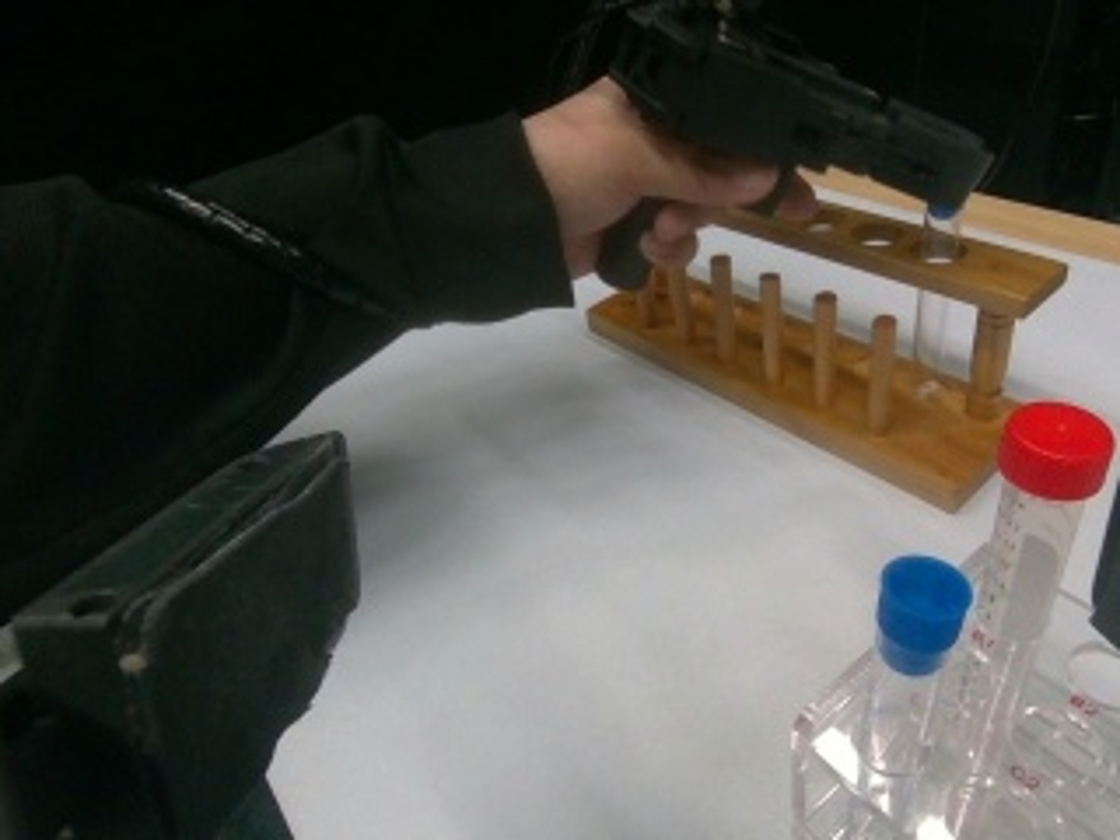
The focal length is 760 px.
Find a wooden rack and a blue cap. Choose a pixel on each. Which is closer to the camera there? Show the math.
Wooden rack: at (901, 418), depth ≈ 34.1 cm
Blue cap: at (922, 586), depth ≈ 14.3 cm
Depths: 14.3 < 34.1
Closer: blue cap
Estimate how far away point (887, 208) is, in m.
0.586
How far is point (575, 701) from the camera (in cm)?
26.3
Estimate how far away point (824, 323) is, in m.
0.324
